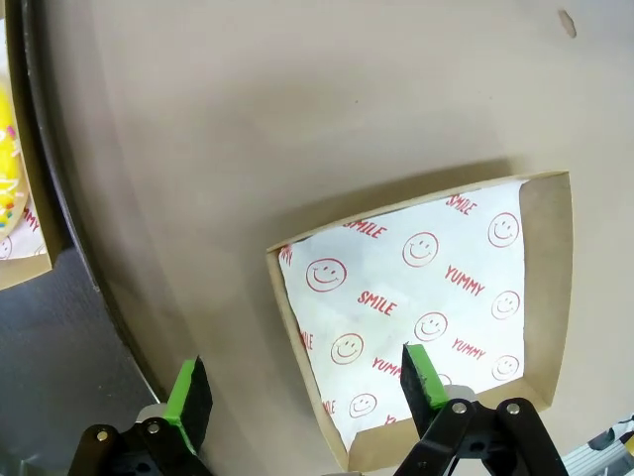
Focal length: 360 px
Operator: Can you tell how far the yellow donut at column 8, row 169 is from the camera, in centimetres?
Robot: 11.2 cm.
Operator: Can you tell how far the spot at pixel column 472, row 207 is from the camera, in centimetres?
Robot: 15.5 cm.
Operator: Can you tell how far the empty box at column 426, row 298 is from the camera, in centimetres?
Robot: 17.3 cm.
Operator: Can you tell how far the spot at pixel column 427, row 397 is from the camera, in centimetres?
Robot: 10.5 cm.
